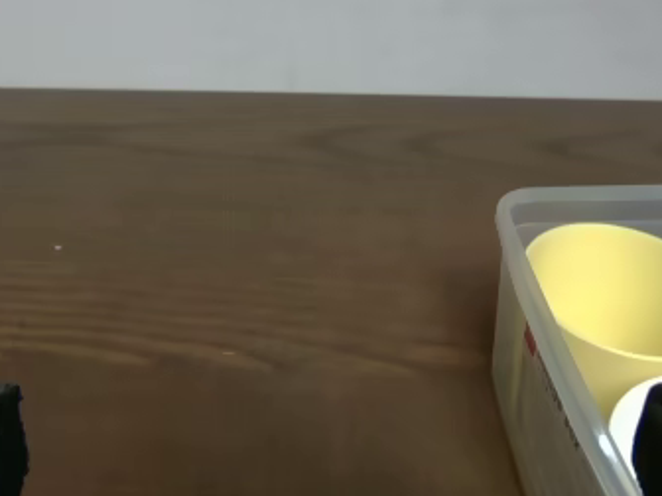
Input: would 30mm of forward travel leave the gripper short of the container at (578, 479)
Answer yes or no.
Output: Yes.
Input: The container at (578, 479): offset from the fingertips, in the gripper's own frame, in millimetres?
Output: The gripper should go 73mm right, 81mm down and 56mm forward.
